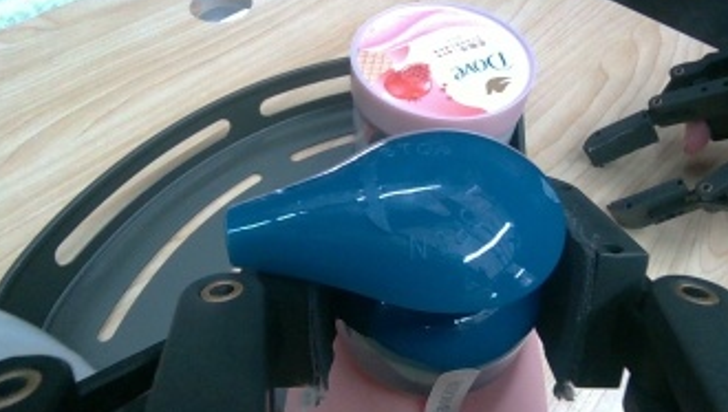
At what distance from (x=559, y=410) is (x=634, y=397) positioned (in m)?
0.162

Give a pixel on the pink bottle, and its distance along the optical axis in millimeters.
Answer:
(415, 404), 82 millimeters

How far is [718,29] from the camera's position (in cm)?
103.6

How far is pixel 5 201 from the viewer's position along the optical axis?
27.8cm

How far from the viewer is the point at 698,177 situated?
292 millimetres

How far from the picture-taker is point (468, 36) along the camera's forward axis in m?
0.253

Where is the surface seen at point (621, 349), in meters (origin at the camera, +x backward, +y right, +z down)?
(-0.076, 0.042, 0.023)

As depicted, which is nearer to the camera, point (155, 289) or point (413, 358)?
point (413, 358)

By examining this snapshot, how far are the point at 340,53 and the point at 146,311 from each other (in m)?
0.222

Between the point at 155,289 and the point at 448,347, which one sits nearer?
the point at 448,347

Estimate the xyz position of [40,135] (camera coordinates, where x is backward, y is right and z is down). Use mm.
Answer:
(-307, -202, -44)

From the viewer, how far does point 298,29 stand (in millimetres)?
374

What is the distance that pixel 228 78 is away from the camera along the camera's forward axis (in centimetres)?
34.0

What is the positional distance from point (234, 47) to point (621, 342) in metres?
0.347

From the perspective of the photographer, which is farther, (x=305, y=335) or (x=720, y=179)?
(x=720, y=179)

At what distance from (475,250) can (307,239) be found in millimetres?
25

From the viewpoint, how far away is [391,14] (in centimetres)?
26.3

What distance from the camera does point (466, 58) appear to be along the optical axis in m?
0.242
